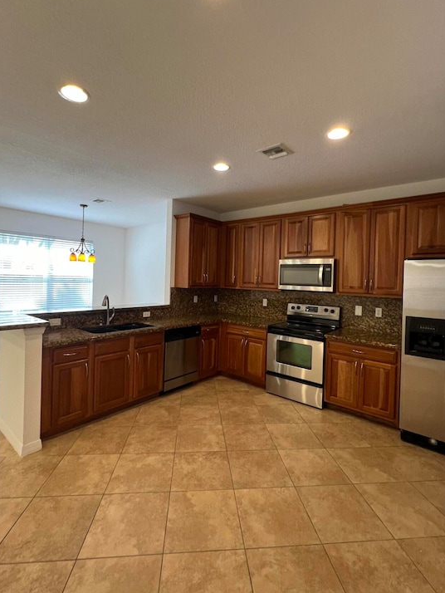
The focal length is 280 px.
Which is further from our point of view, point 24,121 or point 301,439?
point 301,439

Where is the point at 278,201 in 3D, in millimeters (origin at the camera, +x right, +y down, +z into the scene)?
(858, -1469, 4297)

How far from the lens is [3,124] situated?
2196mm

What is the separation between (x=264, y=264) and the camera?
4290mm

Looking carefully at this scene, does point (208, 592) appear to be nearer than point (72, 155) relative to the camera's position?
Yes

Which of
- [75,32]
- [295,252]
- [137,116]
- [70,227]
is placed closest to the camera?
[75,32]

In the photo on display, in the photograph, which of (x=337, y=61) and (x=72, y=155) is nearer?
(x=337, y=61)

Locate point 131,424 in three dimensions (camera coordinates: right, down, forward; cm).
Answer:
(-94, 131, 300)

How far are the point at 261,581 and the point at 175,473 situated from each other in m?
0.96

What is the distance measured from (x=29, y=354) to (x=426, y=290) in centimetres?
355

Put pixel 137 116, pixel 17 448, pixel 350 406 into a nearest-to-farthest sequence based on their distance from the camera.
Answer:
1. pixel 137 116
2. pixel 17 448
3. pixel 350 406

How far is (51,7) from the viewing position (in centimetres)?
118

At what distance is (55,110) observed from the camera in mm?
1961

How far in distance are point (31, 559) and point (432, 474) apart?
2793mm

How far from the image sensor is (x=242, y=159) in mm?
2719

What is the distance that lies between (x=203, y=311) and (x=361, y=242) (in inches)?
105

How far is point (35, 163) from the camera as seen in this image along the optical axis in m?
2.98

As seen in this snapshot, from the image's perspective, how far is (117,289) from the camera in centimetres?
710

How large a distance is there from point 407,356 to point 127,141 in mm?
3258

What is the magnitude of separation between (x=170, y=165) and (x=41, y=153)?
1238 mm

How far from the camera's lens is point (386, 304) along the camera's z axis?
3.48m

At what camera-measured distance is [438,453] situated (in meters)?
2.65

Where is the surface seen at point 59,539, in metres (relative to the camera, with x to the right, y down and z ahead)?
(-0.93, 1.38, 1.70)
